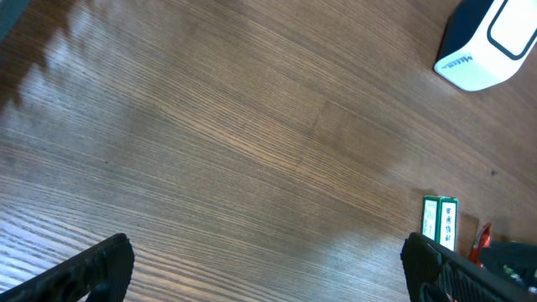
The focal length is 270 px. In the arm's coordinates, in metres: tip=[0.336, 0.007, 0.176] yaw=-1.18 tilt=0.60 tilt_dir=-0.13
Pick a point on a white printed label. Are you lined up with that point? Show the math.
White printed label: at (430, 212)
Going straight down, the gripper lands at: (207, 194)
Offset right in the image ≈ 0.288 m
Offset up in the image ≈ -0.030 m
Image right, in the arm's axes = (cos(yaw), sin(yaw)) = (cos(-1.18), sin(-1.18)) = (0.381, -0.925)
Image up, in the arm's axes = (-sin(yaw), cos(yaw)) = (0.925, 0.381)
Move = offset right · image right + offset up · image up = 0.288 · (0.381, -0.925) + (-0.030) · (0.925, 0.381) = (0.082, -0.278) m
Target = tip + move = (0.336, 0.007) + (0.082, -0.278) = (0.418, -0.271) m
Distance to move = √(0.082² + (-0.278)²) = 0.290 m
Lined up (within 0.02 m)? 0.290 ≥ 0.02, so no
